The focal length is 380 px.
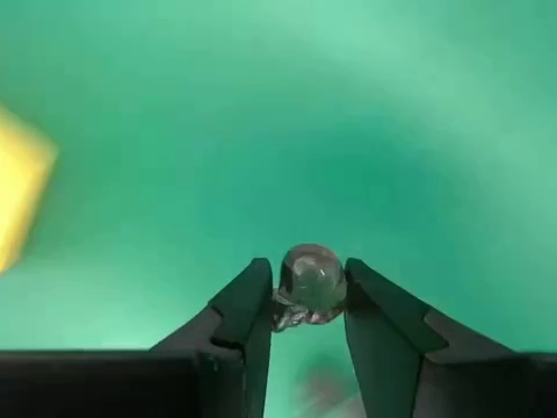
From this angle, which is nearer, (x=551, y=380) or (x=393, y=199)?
(x=551, y=380)

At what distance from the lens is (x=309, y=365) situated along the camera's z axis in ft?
0.694

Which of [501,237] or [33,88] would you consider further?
[33,88]

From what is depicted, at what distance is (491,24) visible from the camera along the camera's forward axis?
152 millimetres

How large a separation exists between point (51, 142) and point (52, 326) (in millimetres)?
119

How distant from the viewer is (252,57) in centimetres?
18.6

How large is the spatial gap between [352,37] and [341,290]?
12.3 cm

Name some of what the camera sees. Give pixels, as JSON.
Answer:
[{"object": "small clear skull trinket", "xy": [311, 282]}]

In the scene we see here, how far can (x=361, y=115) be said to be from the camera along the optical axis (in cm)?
17.5

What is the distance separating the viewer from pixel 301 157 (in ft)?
0.619

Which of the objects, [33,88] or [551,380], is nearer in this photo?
[551,380]

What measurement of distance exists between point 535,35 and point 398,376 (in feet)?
0.492

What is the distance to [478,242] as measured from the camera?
6.71 inches

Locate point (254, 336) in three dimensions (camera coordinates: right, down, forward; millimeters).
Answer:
(-4, 24, 71)

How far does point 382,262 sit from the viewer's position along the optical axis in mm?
186

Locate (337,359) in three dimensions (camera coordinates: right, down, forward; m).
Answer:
(0.032, 0.083, 0.207)

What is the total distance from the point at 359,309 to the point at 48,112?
0.694 ft

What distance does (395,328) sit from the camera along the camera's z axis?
0.066 meters
